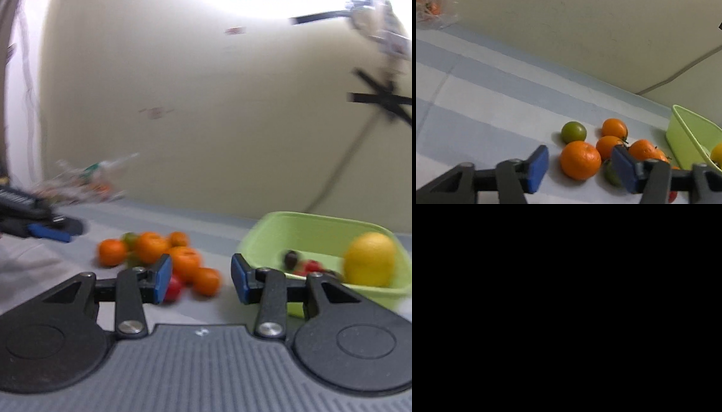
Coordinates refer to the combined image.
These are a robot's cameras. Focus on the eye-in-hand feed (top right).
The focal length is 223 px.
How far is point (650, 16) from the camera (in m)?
0.408
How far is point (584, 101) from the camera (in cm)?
34.0
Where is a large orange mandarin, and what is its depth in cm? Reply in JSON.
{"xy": [580, 161], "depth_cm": 18.9}
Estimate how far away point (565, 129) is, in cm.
23.1
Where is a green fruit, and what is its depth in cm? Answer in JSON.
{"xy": [573, 131], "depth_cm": 22.8}
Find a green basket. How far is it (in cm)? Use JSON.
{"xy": [686, 137], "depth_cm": 30.4}
